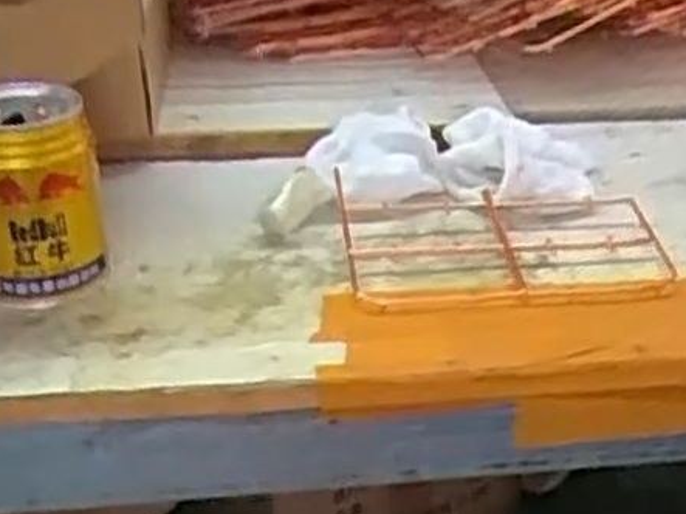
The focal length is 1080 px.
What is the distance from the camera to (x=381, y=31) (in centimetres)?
80.1

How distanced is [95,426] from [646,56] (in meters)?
0.536

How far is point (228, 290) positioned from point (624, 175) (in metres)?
0.259

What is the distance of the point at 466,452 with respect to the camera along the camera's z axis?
512 mm

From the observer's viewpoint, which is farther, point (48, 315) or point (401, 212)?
point (401, 212)

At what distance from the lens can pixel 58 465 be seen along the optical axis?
0.492 meters

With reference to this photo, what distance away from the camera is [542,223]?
1.946 ft

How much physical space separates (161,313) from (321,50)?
327 millimetres

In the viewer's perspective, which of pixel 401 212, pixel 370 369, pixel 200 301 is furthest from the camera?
pixel 401 212

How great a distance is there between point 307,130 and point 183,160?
0.081 metres

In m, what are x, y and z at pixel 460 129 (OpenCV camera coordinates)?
(0.072, -0.078, 0.656)

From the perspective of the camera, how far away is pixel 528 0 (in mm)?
768

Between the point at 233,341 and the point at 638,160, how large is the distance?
31.1cm

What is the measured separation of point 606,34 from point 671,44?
6.8cm

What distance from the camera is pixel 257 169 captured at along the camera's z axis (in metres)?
0.680

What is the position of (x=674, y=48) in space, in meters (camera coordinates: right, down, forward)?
(0.262, -0.165, 0.843)

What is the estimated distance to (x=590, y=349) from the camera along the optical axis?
49.2 cm

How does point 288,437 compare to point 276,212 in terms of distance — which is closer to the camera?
point 288,437

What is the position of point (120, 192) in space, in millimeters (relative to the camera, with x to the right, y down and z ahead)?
(-127, -37, 633)

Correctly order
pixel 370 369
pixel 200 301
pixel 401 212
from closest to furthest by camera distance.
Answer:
pixel 370 369
pixel 200 301
pixel 401 212

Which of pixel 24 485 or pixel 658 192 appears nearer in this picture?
pixel 24 485

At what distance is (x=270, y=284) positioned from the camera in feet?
1.799

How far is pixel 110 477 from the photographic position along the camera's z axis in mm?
499
